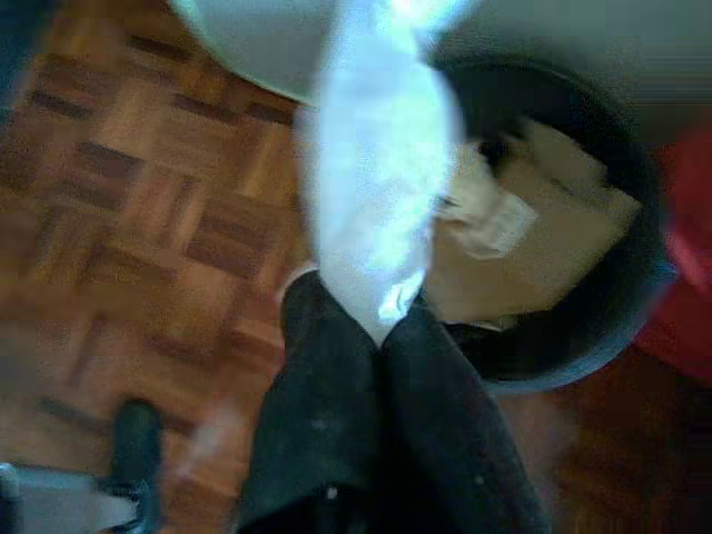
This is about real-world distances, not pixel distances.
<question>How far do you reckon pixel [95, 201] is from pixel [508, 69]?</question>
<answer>64.1 centimeters.</answer>
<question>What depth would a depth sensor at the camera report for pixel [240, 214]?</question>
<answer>69.5 centimeters.</answer>
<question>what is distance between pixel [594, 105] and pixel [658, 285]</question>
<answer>16.3 centimeters.</answer>
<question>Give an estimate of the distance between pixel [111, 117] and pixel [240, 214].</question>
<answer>28.9 centimeters.</answer>
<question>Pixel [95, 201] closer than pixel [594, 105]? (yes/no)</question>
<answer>No.</answer>
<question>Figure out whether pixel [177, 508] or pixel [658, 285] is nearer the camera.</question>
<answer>Pixel [658, 285].</answer>
